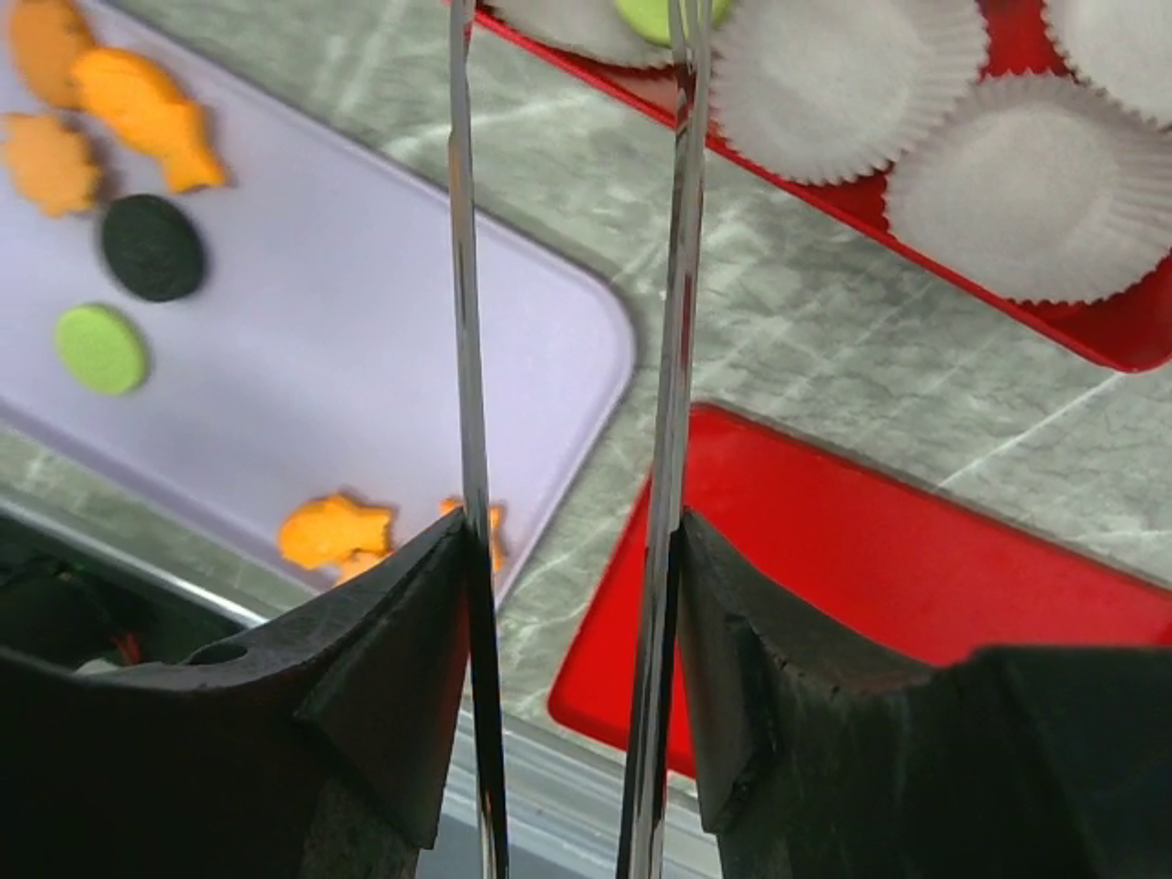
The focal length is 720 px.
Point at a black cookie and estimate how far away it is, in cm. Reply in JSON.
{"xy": [152, 248], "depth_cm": 30.8}
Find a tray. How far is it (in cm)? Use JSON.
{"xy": [303, 383], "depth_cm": 33.6}
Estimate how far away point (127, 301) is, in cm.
33.5
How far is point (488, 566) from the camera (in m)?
0.141
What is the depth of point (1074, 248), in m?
0.249
